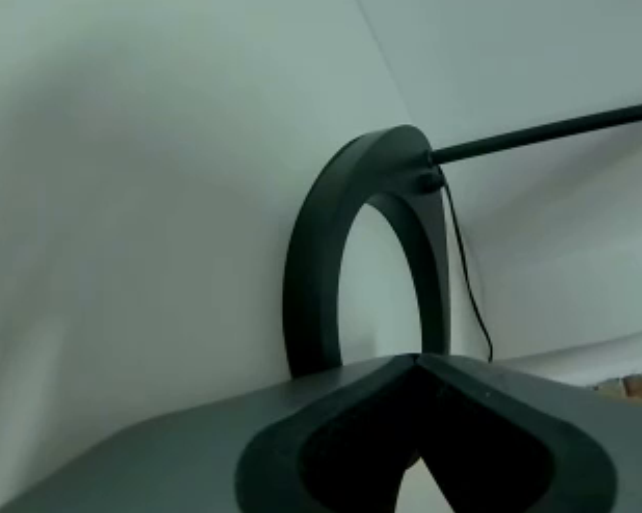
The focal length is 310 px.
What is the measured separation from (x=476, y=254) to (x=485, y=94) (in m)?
0.25

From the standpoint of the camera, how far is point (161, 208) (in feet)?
0.23

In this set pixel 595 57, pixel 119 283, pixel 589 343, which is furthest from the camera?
pixel 589 343

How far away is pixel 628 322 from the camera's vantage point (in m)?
0.29

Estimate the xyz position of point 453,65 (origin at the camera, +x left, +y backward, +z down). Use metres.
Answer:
(-0.106, -0.215, -0.161)

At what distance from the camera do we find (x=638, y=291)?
29.2 centimetres

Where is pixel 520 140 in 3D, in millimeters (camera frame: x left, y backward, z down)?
(-116, -151, -68)

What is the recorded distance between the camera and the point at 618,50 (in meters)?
0.15

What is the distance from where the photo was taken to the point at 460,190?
0.33 metres

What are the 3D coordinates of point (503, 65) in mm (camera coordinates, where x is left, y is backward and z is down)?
(-148, -201, -161)

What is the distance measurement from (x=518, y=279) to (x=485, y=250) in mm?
77

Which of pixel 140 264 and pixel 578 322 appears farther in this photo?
pixel 578 322

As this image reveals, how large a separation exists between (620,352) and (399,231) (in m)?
0.45

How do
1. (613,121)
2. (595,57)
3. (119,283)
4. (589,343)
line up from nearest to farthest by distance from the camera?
(119,283) < (613,121) < (595,57) < (589,343)

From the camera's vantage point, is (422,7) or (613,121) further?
(422,7)

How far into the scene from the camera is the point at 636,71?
0.514ft

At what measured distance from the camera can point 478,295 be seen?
0.41 m

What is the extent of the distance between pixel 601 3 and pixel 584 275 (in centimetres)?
36.5

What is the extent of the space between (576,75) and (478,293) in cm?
31.3

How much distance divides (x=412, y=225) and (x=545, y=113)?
0.20 m

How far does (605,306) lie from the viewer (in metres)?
0.32

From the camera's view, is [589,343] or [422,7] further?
[589,343]

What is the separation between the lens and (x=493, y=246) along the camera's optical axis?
1.302ft
